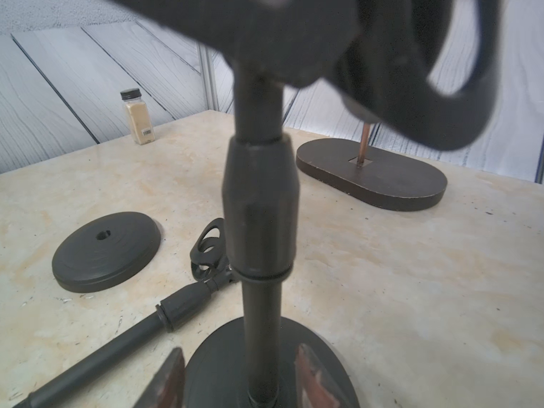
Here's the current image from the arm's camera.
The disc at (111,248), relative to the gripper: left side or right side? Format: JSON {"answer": "left"}
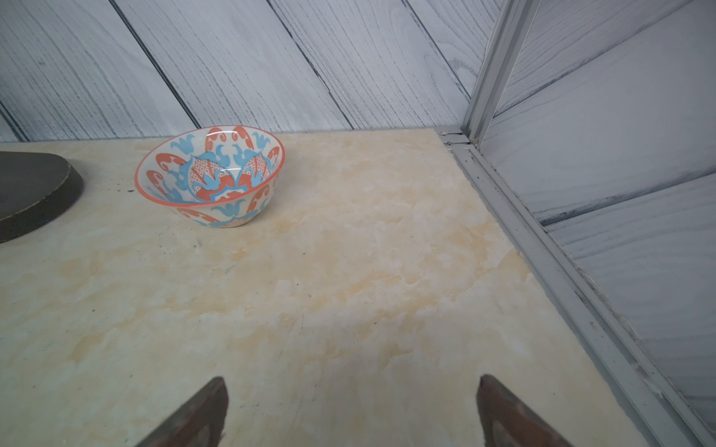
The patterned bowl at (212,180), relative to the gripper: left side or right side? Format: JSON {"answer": "left"}
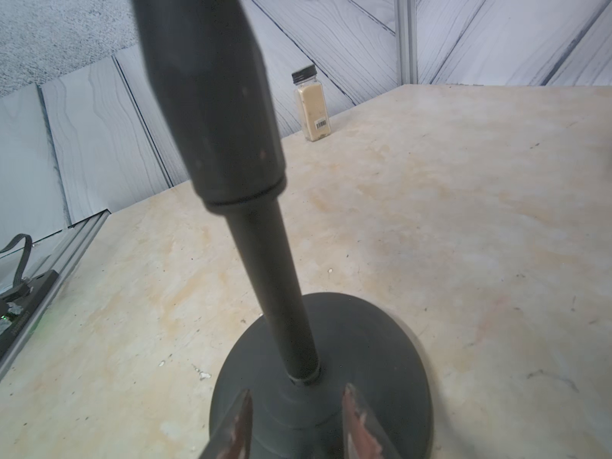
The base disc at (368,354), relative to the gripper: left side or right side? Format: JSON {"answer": "right"}
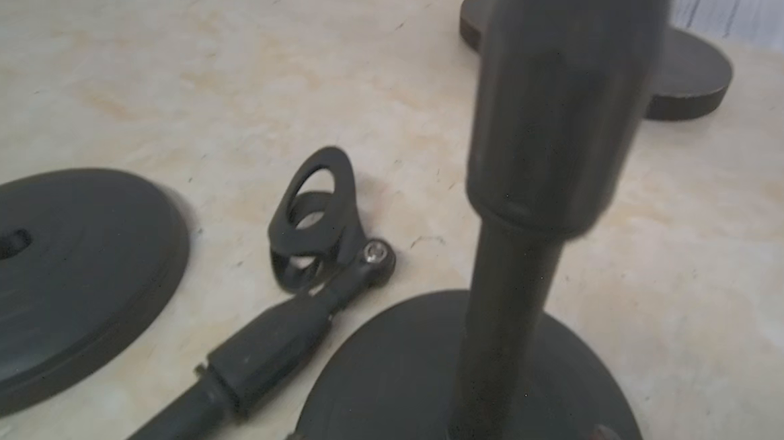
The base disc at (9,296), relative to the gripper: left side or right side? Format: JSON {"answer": "left"}
